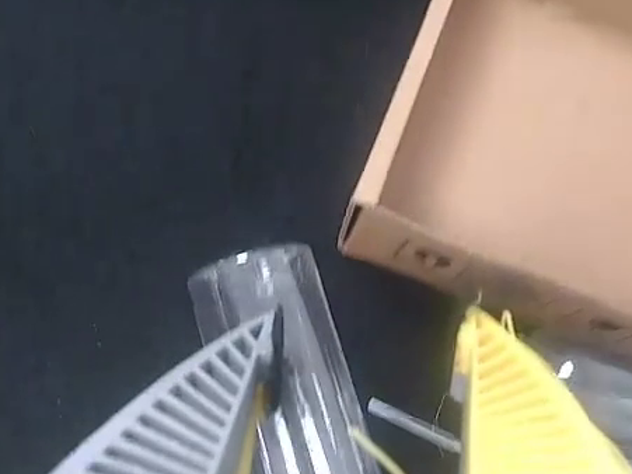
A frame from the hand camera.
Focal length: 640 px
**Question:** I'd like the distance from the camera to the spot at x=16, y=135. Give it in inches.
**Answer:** 9.4

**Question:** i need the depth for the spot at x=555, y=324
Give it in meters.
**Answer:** 0.218

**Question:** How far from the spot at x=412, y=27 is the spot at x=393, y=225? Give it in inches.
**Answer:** 4.4

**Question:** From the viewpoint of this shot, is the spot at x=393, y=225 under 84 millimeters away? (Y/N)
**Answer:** N

